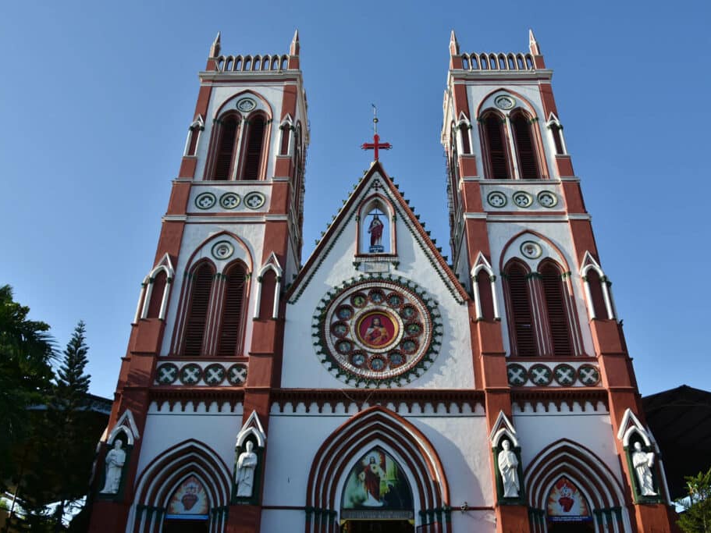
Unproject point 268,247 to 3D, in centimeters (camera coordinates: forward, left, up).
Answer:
(2429, 321, 69)

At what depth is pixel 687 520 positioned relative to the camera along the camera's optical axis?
17.1 meters

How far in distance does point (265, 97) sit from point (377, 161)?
631 centimetres

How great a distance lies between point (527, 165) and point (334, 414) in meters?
13.4

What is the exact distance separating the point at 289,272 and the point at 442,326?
274 inches

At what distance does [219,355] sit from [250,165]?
909cm

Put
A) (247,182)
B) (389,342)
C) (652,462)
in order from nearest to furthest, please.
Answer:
(652,462), (389,342), (247,182)

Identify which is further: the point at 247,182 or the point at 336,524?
the point at 247,182

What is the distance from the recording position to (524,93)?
29.0 m

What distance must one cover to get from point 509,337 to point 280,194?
10.3m

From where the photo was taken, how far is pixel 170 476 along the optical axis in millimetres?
19997

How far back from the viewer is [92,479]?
19.4m

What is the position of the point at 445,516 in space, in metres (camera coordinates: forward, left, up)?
(18.88, -2.58, -7.19)

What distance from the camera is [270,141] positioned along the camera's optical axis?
27935 mm

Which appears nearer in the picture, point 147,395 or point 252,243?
point 147,395

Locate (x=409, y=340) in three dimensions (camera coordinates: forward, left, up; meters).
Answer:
(22.20, -1.82, -2.51)

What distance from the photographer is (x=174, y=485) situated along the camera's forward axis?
2000 centimetres

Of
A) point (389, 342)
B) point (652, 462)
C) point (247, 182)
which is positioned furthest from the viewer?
point (247, 182)

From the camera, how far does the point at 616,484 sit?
1927 cm

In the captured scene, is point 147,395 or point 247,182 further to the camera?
point 247,182

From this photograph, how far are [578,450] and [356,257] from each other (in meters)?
9.92

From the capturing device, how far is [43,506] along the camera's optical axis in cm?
1864

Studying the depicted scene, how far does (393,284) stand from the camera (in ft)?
76.8
